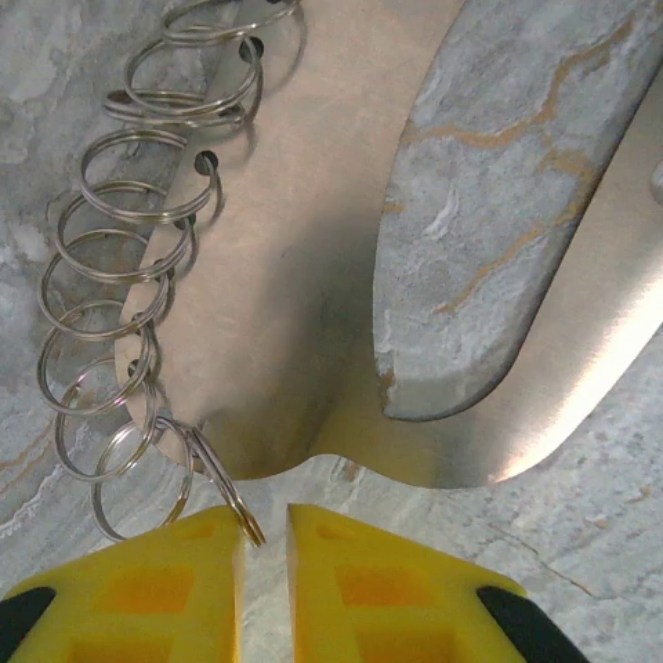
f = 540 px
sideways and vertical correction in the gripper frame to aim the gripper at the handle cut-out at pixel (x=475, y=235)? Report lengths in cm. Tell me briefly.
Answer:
Move 3.5 centimeters to the right and 4.8 centimeters up.
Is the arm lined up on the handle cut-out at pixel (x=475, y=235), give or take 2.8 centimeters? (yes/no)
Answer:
No
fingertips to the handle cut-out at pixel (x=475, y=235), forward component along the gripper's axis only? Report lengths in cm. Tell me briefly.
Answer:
1.9 centimeters from the fingertips.
